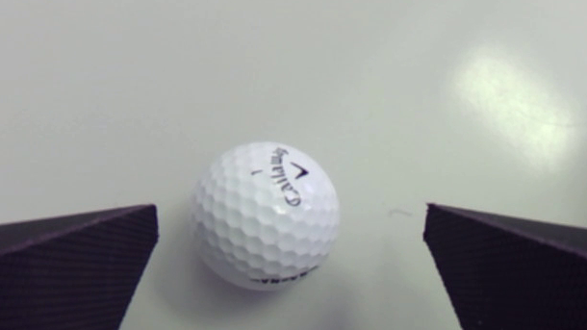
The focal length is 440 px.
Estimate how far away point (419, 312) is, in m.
0.13
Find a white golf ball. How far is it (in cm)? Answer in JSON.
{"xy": [266, 215], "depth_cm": 10.6}
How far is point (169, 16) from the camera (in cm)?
18.1
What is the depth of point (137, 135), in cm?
15.9
